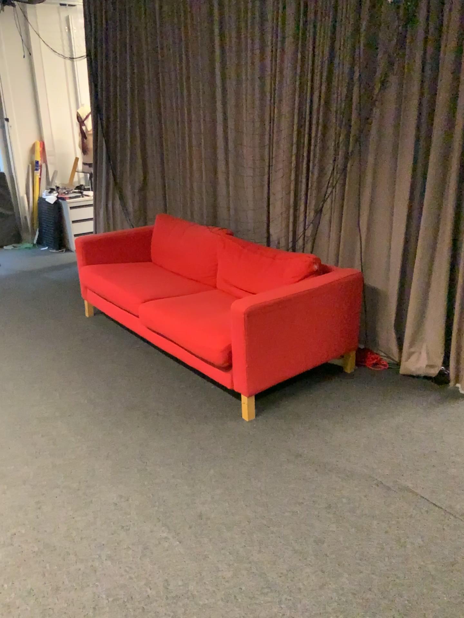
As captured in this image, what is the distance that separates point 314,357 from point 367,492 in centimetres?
87

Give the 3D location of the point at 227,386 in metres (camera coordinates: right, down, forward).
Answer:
(-0.02, 0.44, 2.69)

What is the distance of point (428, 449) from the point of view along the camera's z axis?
93.7 inches

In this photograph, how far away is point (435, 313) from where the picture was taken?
2904 millimetres

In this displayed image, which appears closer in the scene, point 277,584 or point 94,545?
point 277,584

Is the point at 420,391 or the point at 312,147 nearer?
the point at 420,391

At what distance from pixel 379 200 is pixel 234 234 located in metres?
1.39

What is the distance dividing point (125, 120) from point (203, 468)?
11.9 ft

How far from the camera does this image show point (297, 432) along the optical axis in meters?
2.56

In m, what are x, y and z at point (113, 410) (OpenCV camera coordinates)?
(-0.63, 0.58, 2.78)

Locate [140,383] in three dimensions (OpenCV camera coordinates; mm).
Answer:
(-538, 484, 3049)

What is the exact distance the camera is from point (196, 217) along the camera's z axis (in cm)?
445

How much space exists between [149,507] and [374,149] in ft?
7.33

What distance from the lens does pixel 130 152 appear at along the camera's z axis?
4.87 metres

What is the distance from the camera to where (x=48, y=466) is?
234cm

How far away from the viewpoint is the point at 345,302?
2.93 meters

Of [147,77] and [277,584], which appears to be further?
[147,77]

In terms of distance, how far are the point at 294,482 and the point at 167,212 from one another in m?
3.12

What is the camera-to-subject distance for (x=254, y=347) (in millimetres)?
2576

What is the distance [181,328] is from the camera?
2889 mm

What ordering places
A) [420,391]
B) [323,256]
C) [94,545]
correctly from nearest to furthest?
[94,545], [420,391], [323,256]

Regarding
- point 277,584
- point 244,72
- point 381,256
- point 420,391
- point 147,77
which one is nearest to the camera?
point 277,584

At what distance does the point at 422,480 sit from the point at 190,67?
3443 mm
